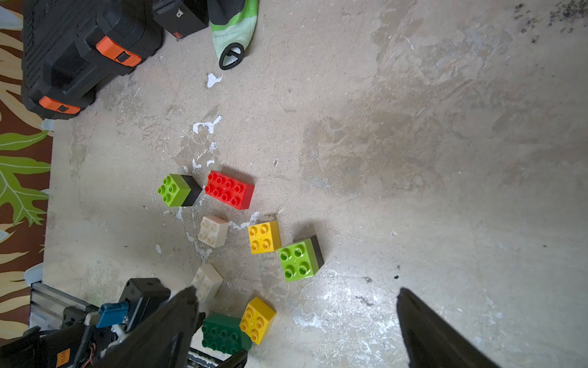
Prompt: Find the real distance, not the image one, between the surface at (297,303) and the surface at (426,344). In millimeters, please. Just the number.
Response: 189

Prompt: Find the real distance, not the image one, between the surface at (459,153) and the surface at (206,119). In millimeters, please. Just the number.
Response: 321

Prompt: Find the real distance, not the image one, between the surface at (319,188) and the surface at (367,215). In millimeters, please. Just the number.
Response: 60

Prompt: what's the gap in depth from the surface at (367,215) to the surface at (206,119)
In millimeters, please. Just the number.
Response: 103

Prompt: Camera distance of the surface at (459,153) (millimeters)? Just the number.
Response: 189

